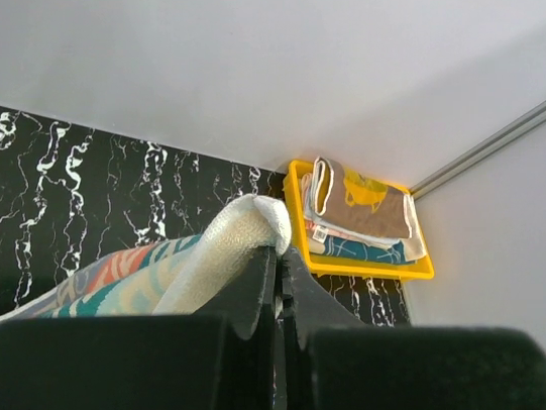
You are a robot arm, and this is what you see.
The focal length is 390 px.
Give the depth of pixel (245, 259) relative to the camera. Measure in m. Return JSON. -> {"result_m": 0.139}
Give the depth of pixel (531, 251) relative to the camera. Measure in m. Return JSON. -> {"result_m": 0.759}
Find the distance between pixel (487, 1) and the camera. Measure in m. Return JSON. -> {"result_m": 0.553}
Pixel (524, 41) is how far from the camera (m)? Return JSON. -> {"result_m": 0.623}
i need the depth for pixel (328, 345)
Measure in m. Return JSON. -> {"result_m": 0.034}
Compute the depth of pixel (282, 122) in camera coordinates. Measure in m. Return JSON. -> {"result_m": 0.752}
